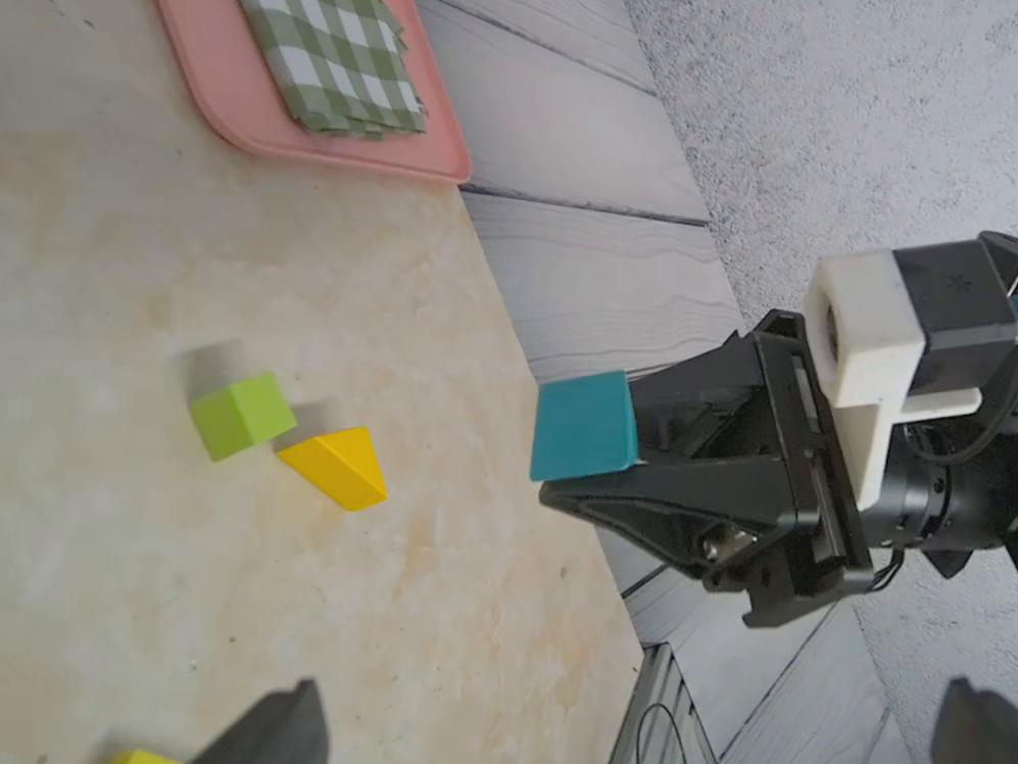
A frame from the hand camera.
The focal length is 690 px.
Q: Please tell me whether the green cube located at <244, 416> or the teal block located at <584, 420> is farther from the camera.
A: green cube
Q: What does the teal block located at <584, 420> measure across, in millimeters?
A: 31
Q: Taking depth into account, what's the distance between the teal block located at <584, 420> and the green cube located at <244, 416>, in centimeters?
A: 21
